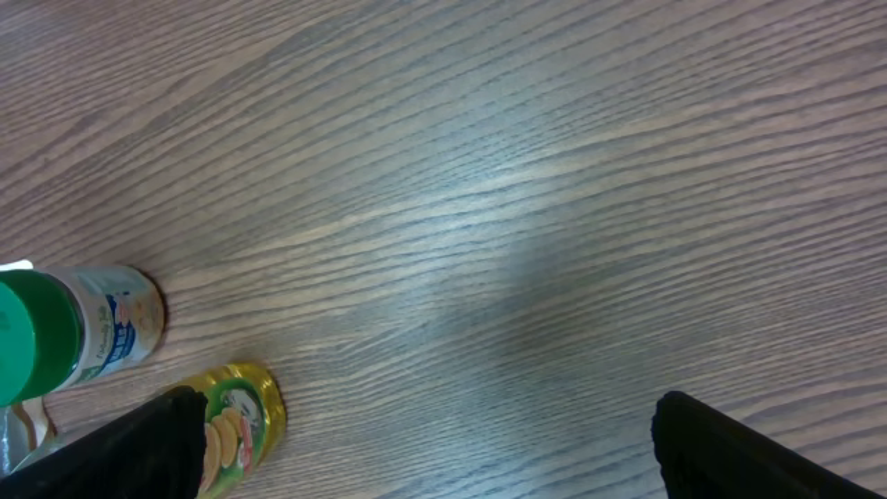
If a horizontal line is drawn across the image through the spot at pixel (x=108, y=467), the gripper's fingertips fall above it.
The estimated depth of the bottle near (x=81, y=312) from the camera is 0.23 metres.
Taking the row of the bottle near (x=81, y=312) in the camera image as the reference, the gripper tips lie below it.
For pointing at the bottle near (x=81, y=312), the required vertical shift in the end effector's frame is down.
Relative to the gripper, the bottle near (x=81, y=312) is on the left.
